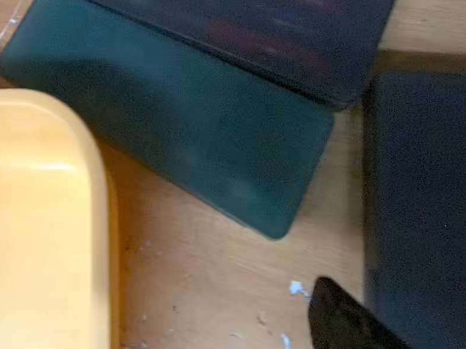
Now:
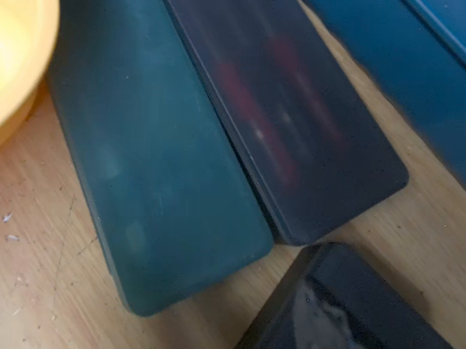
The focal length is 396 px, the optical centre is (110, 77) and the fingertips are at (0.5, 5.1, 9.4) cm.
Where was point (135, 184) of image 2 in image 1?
[212, 154]
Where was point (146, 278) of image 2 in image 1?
[267, 208]
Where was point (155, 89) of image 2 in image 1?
[175, 84]
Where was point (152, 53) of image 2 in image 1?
[155, 62]
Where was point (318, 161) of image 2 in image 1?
[325, 31]
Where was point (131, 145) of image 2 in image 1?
[190, 131]
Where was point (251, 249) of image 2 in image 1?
[321, 130]
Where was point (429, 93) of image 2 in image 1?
out of view
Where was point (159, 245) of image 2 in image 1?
[259, 179]
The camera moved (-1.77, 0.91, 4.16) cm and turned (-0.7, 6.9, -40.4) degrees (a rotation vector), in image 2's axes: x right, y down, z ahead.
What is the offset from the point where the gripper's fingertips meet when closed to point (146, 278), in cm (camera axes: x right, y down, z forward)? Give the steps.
In image 1: (267, 208)
Lens distortion: small, but non-square pixels can throw off triangulation
Estimated depth ~ 16.1 cm
Right of the camera ~ 1.5 cm
Down from the camera ~ 7.7 cm
From the fingertips = (right, down, depth) - fingertips = (1.5, 7.7, 16.1) - (0.5, 5.1, 9.4) = (1.0, 2.6, 6.7) cm
Is that point where the fingertips would close? no
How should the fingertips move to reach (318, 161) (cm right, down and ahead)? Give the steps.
In image 1: (325, 31)
Lens distortion: small
With the camera's turn undone = (325, 31) rotated by (0.7, -6.9, 40.4) degrees = (252, 156)
Shift in x = 252 - 318 = -66 px
Pixels from centre = 252 - 110 = 142 px
Depth = (focal length * move right - pixels from centre * move ahead) / shift = (396 * (-1.77) - 142 * 4.16) / (-66) = (-700.92 - 590.72) / (-66) = -1291.64 / (-66) = 19.6 cm
Right of the camera ~ 10.3 cm
Down from the camera ~ 3.9 cm
From the fingertips = (right, down, depth) - fingertips = (10.3, 3.9, 19.6) - (0.5, 5.1, 9.4) = (9.8, -1.2, 10.2) cm
Is that point where the fingertips would close? no
